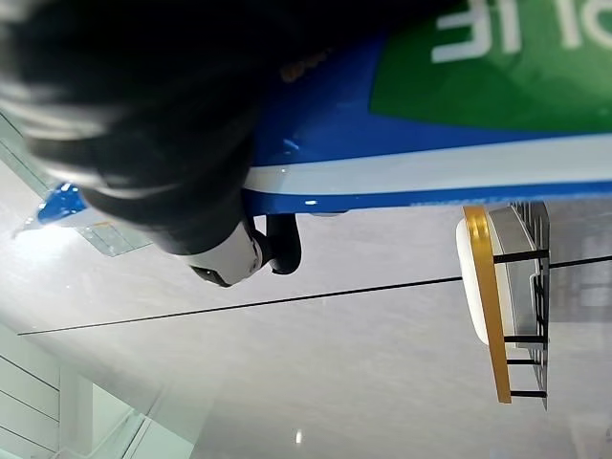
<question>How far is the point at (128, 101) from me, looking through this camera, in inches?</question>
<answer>2.0</answer>
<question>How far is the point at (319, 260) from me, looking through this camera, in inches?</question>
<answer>18.8</answer>
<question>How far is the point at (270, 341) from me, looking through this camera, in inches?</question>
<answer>26.0</answer>
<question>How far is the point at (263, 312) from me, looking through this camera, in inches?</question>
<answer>23.6</answer>
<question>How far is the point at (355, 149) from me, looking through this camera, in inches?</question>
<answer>3.0</answer>
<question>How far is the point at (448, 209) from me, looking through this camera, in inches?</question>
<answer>14.6</answer>
